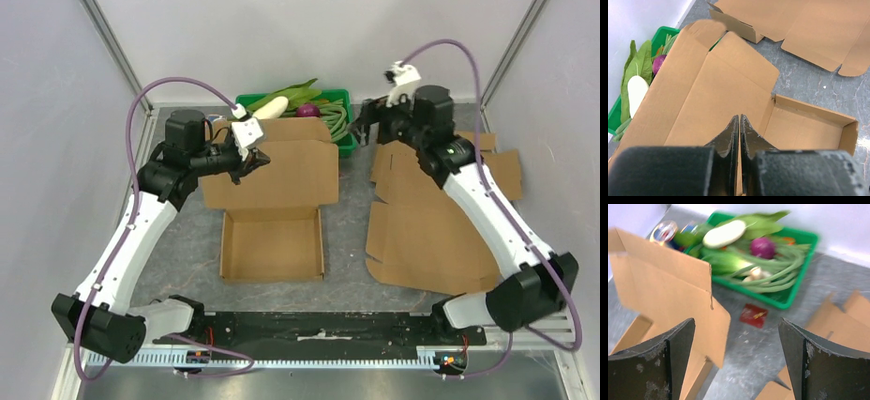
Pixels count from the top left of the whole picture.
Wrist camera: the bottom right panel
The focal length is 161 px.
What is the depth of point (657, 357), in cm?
8.2
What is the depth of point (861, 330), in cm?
39.7
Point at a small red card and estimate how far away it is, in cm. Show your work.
Location: (753, 315)
Edge pixels: (742, 311), (765, 319)
Span in pixels = √((765 − 742)² + (319 − 311)²) = 24 px
True span ≈ 7.0 cm
Depth = focal length × true span / span in pixels = 161 × 7.0 / 24 = 47.0 cm
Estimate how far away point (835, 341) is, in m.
0.400
